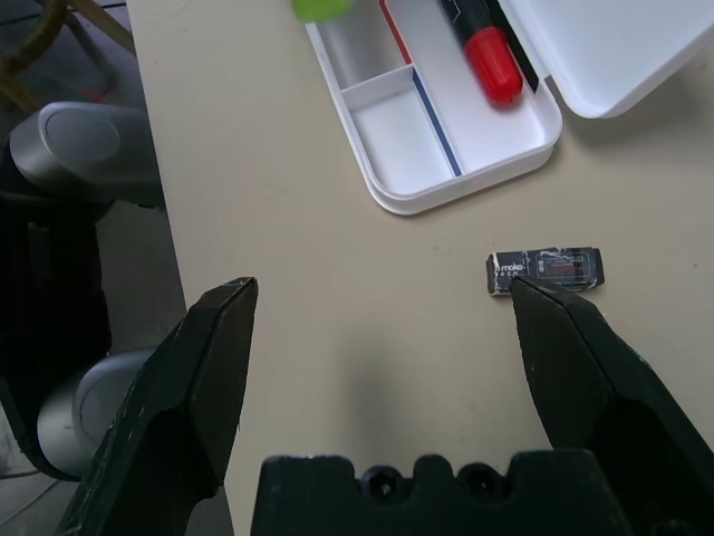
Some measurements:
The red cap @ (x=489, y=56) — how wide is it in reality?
Around 0.7in, I'd say.
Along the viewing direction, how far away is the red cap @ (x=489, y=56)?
Approximately 7.7in.
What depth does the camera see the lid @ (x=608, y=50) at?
Looks like 6.5in.
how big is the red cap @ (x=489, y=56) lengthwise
Somewhere around 1.4in.
